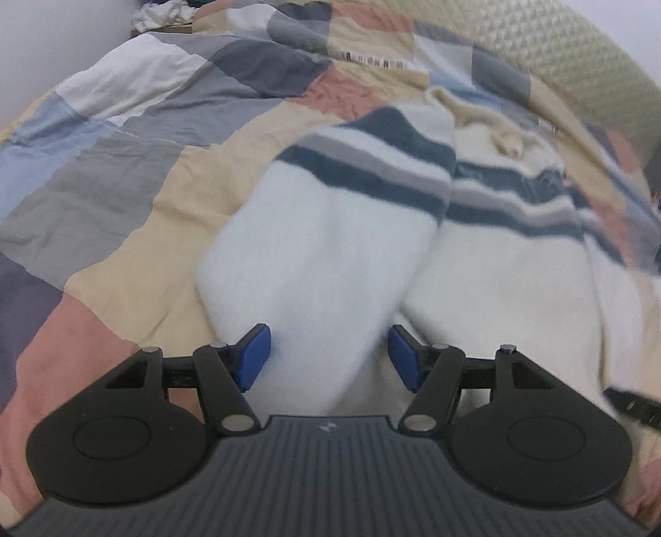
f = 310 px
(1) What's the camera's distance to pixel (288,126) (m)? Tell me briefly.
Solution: Roughly 0.407 m.
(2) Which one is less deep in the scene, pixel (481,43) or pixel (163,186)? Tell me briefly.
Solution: Going with pixel (163,186).
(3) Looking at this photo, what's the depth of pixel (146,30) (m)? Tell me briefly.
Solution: Around 0.738 m.
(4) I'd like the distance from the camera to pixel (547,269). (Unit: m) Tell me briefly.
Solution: Maybe 0.248 m.
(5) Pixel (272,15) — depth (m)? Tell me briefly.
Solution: That's 0.643 m.
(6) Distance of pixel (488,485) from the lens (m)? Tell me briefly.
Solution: Estimated at 0.038 m.
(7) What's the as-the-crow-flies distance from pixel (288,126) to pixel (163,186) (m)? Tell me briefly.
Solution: Just about 0.207 m.
